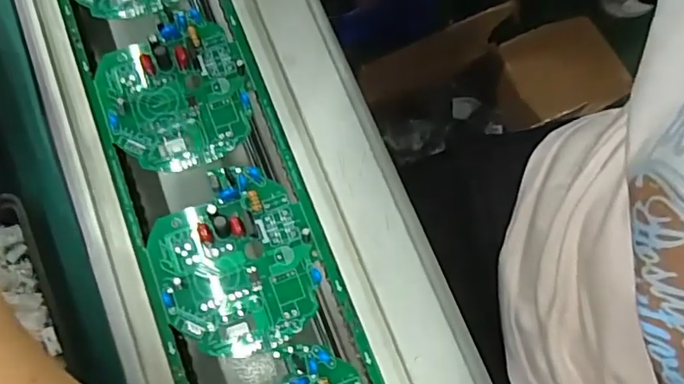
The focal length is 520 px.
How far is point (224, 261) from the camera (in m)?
0.27
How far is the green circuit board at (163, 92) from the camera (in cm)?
29.5
